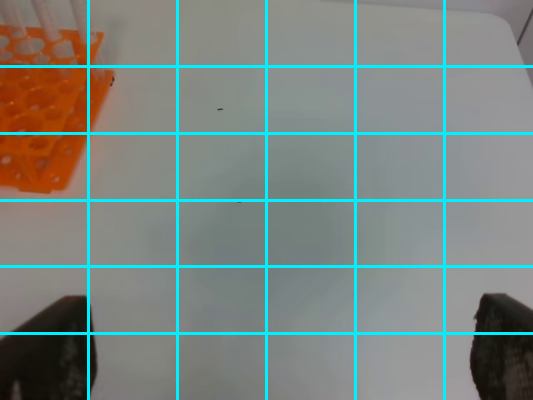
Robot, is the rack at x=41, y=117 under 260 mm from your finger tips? Nope
